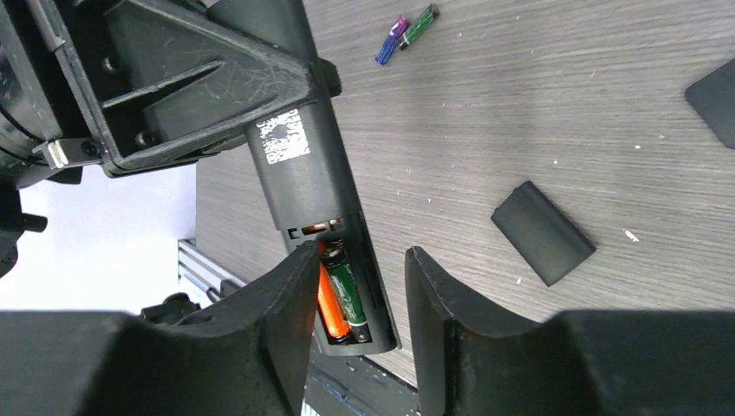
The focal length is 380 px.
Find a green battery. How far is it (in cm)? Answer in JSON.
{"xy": [335, 260], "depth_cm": 14.7}
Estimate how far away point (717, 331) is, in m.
0.033
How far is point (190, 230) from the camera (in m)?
0.761
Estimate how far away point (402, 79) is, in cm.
32.9
